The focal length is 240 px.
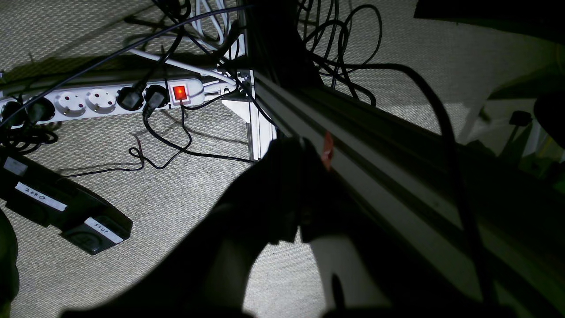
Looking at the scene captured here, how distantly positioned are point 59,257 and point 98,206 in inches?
7.56

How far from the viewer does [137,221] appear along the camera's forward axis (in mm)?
552

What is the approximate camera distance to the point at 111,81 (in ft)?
1.314

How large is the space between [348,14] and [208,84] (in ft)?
1.119

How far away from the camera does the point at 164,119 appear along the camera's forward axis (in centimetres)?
47.2

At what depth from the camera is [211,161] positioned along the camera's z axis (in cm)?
53.7

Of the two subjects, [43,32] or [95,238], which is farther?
[95,238]

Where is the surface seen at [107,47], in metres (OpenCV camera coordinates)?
(-0.301, -0.193, 0.398)

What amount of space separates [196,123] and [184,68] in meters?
0.111

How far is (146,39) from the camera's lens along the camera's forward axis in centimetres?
39.4

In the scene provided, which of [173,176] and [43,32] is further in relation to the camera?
[173,176]

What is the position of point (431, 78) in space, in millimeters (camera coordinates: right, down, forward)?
(399, -229, 659)

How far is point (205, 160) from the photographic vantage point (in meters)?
0.533

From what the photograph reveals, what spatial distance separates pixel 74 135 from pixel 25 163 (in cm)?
9.7

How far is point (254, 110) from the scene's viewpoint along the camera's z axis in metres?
0.490

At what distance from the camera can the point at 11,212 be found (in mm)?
476
